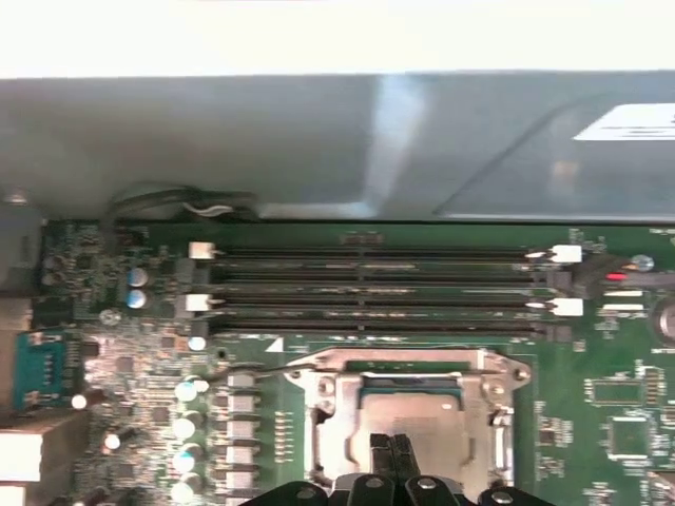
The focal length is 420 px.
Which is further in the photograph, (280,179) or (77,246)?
(77,246)

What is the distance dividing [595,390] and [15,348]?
240 mm

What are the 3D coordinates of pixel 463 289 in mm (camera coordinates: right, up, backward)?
(52, -13, -174)

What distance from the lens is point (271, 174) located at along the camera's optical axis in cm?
12.7

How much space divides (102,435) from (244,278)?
91 mm

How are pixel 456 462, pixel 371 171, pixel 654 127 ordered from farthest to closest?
pixel 456 462 > pixel 371 171 > pixel 654 127

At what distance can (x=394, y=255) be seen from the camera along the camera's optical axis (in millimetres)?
177

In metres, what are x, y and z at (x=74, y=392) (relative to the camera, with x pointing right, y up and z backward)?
(-0.114, -0.058, -0.179)

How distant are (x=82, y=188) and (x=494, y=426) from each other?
0.570 ft

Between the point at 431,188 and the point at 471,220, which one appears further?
the point at 471,220

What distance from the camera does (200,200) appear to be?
0.502 ft

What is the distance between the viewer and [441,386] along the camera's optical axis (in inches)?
6.63

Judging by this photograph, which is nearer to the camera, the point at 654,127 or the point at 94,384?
the point at 654,127

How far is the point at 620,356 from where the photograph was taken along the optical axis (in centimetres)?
17.3

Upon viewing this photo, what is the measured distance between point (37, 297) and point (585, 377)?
0.740ft

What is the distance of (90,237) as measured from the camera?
183mm

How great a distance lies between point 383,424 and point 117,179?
0.427 ft

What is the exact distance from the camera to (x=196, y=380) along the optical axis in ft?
0.57

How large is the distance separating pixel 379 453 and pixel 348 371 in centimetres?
5.2

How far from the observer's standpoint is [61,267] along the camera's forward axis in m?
0.18

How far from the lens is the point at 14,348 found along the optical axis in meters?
0.17

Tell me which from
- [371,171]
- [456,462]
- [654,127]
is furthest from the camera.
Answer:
[456,462]

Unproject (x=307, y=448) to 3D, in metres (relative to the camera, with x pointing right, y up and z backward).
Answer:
(-0.012, -0.078, -0.170)
